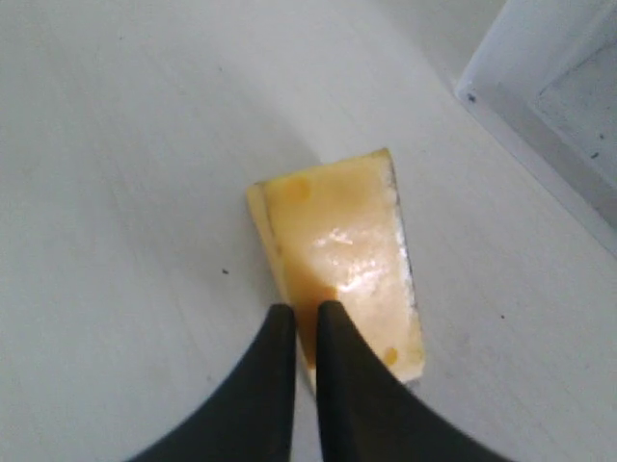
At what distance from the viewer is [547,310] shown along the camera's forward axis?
0.507 ft

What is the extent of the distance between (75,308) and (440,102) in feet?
0.478

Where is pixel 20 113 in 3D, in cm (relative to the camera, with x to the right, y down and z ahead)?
(-9.7, -3.3, 16.4)

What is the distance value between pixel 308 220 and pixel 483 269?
0.077 metres

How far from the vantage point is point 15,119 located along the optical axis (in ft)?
0.533

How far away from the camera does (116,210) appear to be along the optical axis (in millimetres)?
153

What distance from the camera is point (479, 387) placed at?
14.2 cm

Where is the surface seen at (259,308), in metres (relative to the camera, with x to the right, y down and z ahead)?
(-0.014, 0.030, 0.145)

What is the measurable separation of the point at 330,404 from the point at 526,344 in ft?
0.324

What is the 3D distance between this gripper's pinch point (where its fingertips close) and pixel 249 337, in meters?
0.027

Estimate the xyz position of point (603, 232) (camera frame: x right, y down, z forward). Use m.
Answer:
(0.104, 0.008, 0.167)

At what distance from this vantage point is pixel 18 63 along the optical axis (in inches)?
6.77

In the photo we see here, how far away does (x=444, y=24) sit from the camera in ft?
0.664

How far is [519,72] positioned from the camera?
170mm

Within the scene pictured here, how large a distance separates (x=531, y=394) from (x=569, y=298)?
35mm

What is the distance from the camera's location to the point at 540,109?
17.1 centimetres

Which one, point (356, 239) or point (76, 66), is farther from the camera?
point (76, 66)

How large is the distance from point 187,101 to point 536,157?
0.427 feet

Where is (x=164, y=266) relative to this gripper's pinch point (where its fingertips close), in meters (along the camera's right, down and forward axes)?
(-0.043, -0.015, 0.027)

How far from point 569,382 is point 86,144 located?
172 millimetres

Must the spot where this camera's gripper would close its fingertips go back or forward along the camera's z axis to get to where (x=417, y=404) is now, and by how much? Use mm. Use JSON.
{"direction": "back", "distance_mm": 46}

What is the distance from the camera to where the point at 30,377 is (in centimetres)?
13.1

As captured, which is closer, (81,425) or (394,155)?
(81,425)

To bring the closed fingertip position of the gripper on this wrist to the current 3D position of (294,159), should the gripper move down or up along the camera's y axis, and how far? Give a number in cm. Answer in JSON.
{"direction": "up", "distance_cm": 5.0}

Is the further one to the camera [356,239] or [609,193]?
[609,193]
